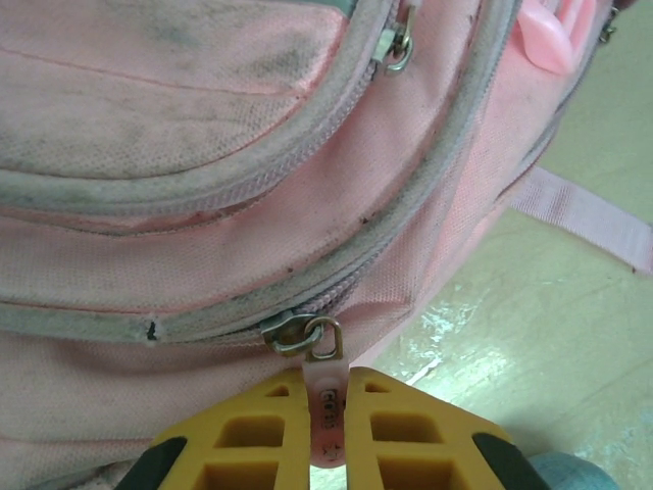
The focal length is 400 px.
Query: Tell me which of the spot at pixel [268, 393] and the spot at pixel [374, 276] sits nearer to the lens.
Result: the spot at pixel [268, 393]
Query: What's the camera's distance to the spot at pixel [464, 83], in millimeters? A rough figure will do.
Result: roughly 99mm
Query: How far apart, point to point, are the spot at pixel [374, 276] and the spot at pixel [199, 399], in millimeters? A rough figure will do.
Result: roughly 56mm
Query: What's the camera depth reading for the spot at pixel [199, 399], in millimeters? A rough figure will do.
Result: roughly 104mm
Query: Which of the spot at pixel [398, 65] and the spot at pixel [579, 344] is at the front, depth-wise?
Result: the spot at pixel [398, 65]
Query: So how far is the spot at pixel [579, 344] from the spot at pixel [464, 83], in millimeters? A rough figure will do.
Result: roughly 171mm
